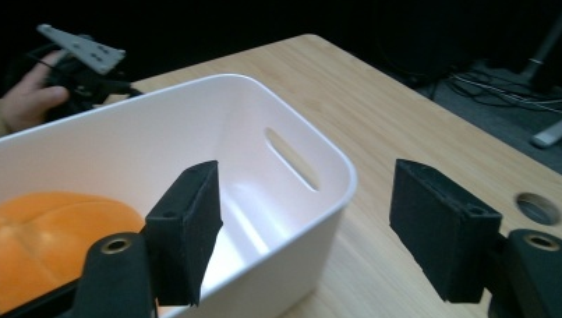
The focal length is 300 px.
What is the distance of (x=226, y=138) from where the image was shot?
0.32m

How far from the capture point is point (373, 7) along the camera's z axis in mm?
1599

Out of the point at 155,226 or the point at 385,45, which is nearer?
the point at 155,226

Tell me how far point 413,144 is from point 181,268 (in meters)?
0.43

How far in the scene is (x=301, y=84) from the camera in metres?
0.55

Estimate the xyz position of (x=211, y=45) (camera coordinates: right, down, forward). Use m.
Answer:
(-0.319, -0.522, 1.386)

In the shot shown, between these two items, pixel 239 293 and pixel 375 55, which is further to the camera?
pixel 375 55

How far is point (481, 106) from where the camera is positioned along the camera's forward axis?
167.6 centimetres

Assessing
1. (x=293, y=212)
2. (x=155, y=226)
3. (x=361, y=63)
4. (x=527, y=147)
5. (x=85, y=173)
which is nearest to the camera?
(x=155, y=226)

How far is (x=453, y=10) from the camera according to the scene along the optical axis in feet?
4.72

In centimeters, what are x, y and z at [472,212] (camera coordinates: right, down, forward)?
(4.3, 1.2, 6.8)

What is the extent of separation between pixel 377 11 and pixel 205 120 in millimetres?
1605

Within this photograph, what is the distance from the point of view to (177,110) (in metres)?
0.28

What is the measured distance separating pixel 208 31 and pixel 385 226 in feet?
4.14

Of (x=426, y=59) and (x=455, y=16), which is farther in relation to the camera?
(x=426, y=59)

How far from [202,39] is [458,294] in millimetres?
1446

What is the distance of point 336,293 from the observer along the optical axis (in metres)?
0.29

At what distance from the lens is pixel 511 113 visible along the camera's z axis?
163.5cm

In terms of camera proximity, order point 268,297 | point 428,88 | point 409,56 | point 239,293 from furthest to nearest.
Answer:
point 428,88 → point 409,56 → point 268,297 → point 239,293

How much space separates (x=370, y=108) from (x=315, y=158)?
1.008 feet

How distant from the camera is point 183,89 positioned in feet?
0.90

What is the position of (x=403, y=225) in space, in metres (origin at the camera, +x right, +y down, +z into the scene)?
(0.038, 0.020, 0.093)

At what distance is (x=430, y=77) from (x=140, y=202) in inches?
70.12
